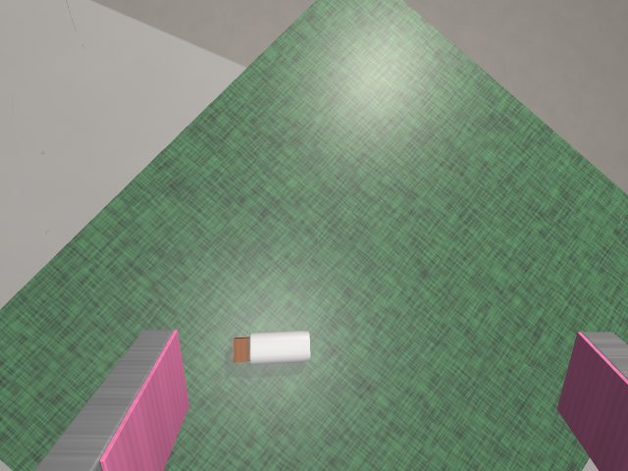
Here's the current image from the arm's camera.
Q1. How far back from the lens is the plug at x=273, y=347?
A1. I'd say 27.6 cm.

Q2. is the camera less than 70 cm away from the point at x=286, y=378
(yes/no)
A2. Yes

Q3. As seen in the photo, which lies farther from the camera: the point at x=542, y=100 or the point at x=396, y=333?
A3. That would be the point at x=542, y=100.

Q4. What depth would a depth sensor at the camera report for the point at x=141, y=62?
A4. Maybe 31.0 cm.

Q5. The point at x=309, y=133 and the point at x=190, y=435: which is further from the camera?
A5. It's the point at x=309, y=133.

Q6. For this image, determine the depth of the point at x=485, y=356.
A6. It's roughly 31.1 cm from the lens.

